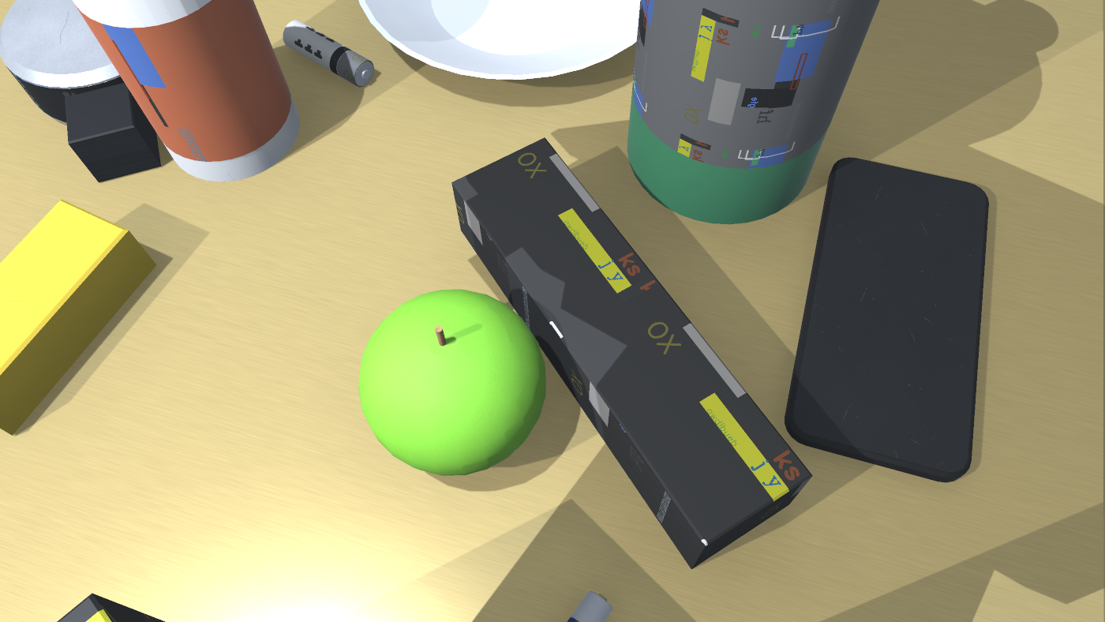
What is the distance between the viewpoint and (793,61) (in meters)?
0.30

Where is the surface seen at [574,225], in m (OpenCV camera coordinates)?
(0.009, -0.034, 0.338)

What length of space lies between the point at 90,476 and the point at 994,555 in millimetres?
345

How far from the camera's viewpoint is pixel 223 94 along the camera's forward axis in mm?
355

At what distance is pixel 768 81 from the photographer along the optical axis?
0.30 meters

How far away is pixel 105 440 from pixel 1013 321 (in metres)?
0.38

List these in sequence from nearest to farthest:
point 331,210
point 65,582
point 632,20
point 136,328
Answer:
point 65,582 → point 136,328 → point 331,210 → point 632,20

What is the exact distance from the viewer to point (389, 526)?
0.32m

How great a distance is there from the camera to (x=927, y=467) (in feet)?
1.04

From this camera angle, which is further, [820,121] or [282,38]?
[282,38]

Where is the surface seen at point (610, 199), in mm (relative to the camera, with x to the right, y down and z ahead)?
(27, -52, 390)

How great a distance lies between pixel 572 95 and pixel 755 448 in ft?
0.69

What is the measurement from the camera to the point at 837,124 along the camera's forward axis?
410 mm

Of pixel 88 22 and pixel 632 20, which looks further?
pixel 632 20

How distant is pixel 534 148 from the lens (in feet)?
1.18

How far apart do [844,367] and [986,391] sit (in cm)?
5.9

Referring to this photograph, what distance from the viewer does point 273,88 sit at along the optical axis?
379mm
